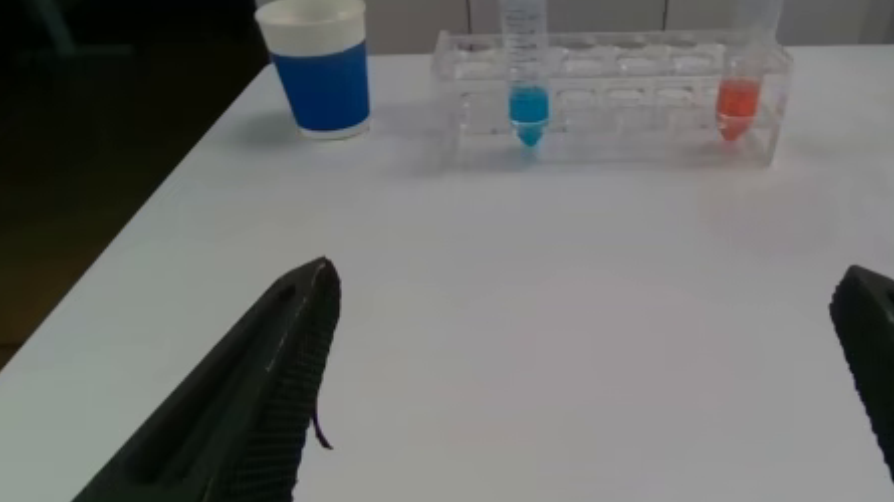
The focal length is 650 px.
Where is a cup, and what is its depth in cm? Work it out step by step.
Position in the image: (316, 75)
Edge pixels: (278, 68), (366, 64)
Apparent size = √((366 − 278)² + (68 − 64)²) = 88 px
Real size ≈ 6.3 cm
Depth = focal length × real size ÷ apparent size = 650 × 6.3 ÷ 88 = 46.5 cm
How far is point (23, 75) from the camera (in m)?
2.734
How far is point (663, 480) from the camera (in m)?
0.266
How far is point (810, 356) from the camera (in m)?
0.317
